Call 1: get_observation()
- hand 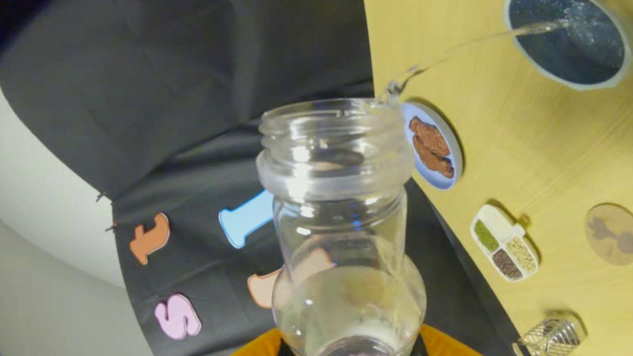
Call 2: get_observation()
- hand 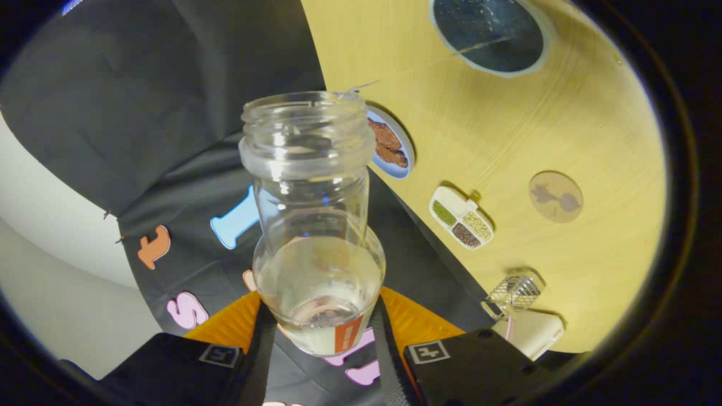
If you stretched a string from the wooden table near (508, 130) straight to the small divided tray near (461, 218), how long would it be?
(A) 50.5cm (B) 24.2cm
B
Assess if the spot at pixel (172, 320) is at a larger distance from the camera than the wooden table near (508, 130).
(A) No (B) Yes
B
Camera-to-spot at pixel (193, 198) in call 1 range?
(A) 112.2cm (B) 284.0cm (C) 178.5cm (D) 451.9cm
A
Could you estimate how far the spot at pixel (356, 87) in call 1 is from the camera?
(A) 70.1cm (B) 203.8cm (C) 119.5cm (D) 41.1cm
C
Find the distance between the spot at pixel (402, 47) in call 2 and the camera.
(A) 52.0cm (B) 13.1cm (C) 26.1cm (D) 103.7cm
C
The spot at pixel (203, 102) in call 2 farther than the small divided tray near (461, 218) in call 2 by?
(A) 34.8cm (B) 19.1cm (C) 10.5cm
A
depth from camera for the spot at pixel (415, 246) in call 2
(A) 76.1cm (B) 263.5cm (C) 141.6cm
A
